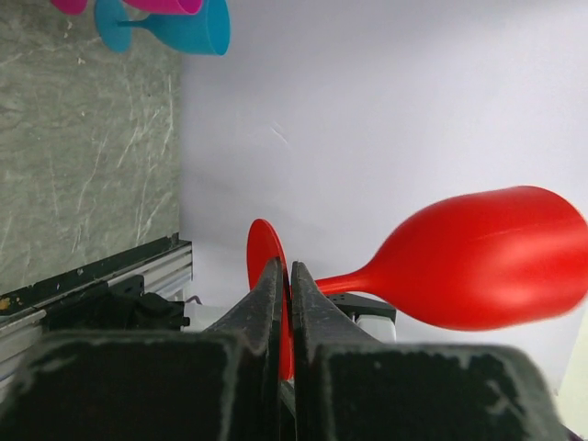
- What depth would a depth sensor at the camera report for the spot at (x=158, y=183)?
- Somewhere near 67.5 cm.
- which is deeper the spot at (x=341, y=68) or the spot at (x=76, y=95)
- That would be the spot at (x=341, y=68).
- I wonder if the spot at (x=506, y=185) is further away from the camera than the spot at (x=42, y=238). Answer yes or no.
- Yes
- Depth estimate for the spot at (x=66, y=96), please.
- 45.2 cm, roughly.
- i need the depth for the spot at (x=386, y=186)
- It's 71.1 cm away.
